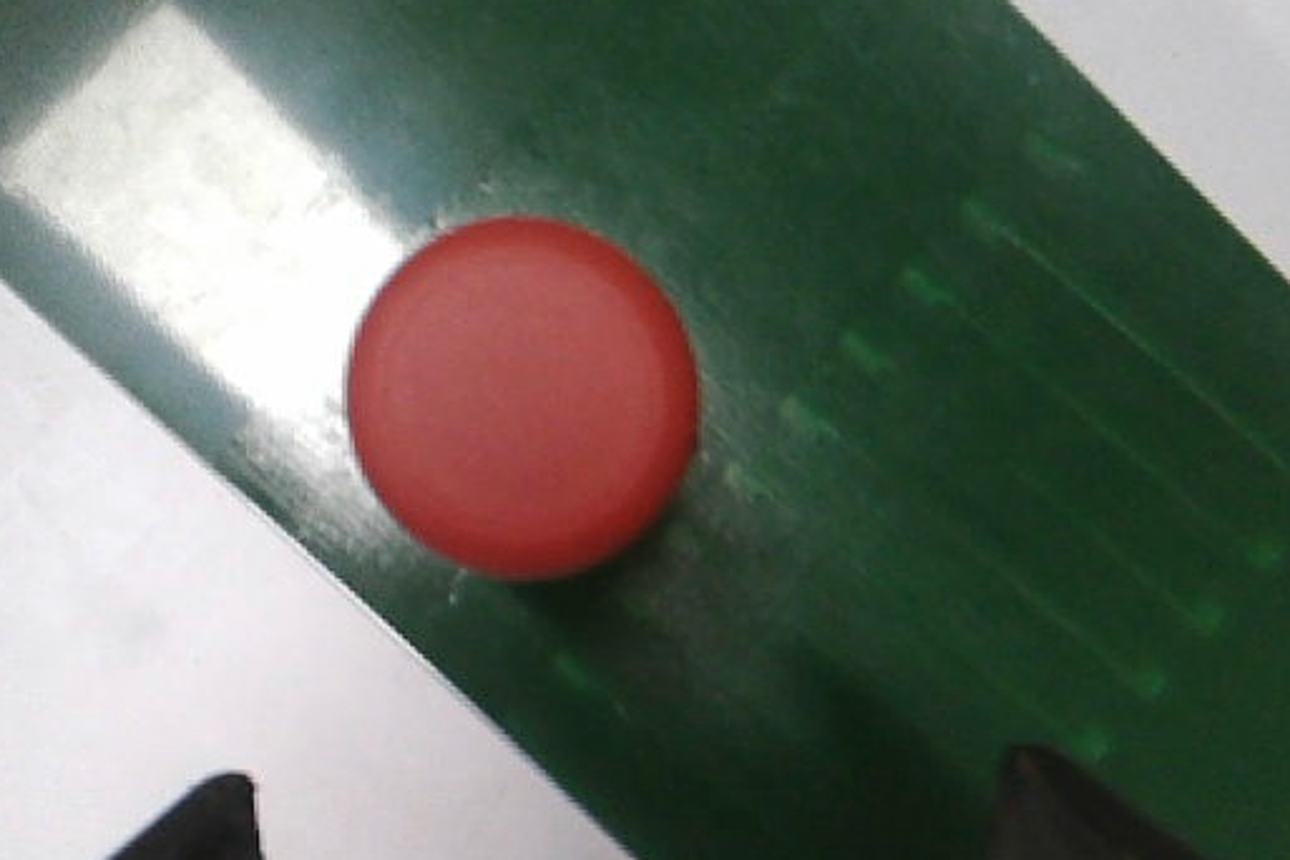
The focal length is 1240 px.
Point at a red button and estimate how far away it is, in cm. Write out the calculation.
Position in the image: (524, 396)
Opposite edges: (399, 273), (649, 524)
Size in the image = √((649 - 399)² + (524 - 273)²) = 354 px
Actual size ≈ 3.5 cm
Depth = focal length · actual size / size in the image = 1240 · 3.5 / 354 = 12.3 cm
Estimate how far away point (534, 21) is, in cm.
20.4
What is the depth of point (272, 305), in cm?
20.3
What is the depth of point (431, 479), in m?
0.121
